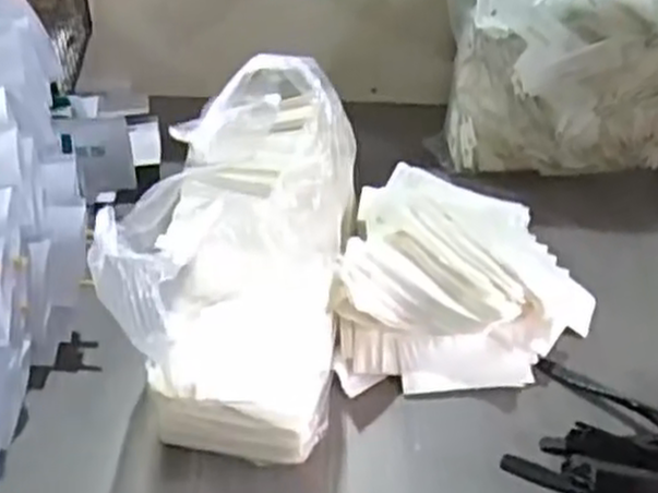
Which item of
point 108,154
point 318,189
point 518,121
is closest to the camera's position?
point 318,189

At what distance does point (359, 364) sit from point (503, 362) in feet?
0.35

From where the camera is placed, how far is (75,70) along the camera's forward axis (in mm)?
813

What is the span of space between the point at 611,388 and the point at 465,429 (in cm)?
11.9

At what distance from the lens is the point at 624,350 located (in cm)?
66.8

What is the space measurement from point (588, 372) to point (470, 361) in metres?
0.09

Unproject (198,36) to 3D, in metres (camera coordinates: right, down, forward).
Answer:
(-0.131, -0.211, 0.868)

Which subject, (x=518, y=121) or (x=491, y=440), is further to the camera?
(x=518, y=121)

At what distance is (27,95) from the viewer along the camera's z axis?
2.075 ft

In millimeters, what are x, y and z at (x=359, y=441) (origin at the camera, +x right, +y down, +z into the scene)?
(21, 133, 587)

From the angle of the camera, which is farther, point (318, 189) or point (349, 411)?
point (349, 411)

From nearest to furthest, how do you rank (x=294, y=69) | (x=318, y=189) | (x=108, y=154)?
(x=318, y=189)
(x=294, y=69)
(x=108, y=154)

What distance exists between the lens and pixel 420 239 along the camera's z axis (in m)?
0.64

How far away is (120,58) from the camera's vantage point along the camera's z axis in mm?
859

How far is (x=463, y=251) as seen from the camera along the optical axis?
2.098ft

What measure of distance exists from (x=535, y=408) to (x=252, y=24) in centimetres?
47.8

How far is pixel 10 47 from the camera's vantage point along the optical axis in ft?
2.06

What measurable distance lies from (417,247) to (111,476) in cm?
26.6

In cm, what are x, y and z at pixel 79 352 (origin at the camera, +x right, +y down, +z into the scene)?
(-18.3, 7.8, 63.6)

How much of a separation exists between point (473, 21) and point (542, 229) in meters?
0.19

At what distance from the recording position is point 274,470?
1.852 ft

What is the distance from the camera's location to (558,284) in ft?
2.25

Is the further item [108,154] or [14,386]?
[108,154]
